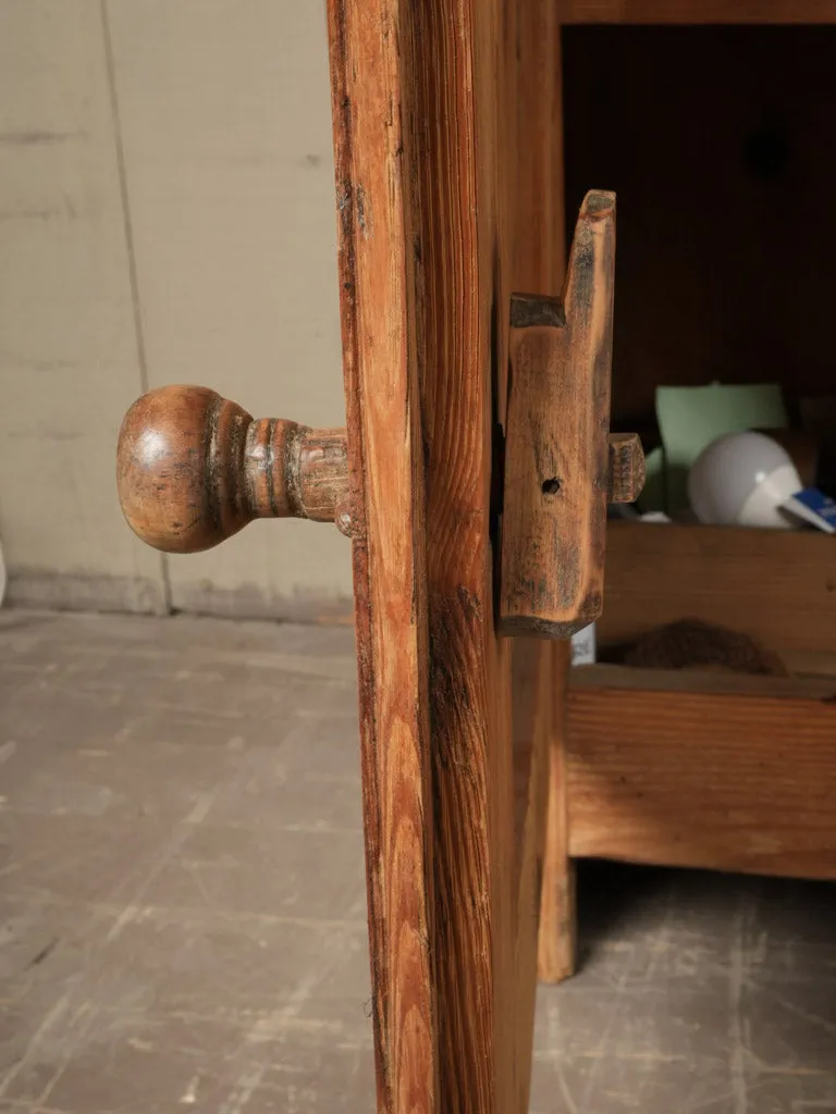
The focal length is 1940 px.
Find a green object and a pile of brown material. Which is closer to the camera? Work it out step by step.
Green object: at (708, 424), depth ≈ 105.0 cm
Pile of brown material: at (702, 651), depth ≈ 90.1 cm
Comparison: 90.1 < 105.0
Closer to the camera: pile of brown material
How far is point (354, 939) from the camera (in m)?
1.00
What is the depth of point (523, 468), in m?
0.57
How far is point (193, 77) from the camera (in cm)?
137.8
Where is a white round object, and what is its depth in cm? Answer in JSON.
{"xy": [742, 481], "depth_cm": 95.9}
